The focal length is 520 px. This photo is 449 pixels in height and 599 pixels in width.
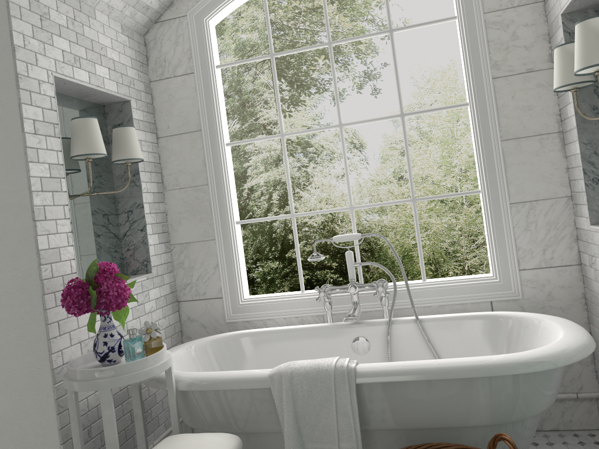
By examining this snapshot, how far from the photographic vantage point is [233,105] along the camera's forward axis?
8778 millimetres

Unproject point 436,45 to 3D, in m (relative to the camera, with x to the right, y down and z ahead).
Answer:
(2.10, -2.42, 7.98)

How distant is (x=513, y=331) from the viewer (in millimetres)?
2635

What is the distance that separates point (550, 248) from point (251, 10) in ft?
23.2

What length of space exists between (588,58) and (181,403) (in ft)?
7.59

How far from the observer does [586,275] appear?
283 centimetres

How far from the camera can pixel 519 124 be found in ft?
9.73

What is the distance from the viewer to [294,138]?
8536 millimetres

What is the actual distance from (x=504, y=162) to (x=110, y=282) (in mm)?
2209

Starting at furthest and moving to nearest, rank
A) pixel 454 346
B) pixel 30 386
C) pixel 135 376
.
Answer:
1. pixel 454 346
2. pixel 30 386
3. pixel 135 376

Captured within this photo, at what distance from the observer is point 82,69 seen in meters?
2.82

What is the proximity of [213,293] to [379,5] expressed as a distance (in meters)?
6.30

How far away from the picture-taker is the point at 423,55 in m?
8.03

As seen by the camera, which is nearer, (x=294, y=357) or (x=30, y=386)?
(x=30, y=386)

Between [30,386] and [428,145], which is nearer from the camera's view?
[30,386]

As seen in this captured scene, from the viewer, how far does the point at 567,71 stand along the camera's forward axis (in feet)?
7.97

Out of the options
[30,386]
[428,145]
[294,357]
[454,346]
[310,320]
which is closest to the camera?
[30,386]

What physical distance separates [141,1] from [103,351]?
7.10 feet

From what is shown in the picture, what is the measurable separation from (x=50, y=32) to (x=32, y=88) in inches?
14.5

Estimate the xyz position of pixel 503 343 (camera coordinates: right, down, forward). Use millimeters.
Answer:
(1050, 723, 2661)

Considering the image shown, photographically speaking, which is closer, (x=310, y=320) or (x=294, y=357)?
(x=294, y=357)

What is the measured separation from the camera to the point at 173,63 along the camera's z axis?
137 inches

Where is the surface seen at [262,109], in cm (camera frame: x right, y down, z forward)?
(-62, -156, 866)
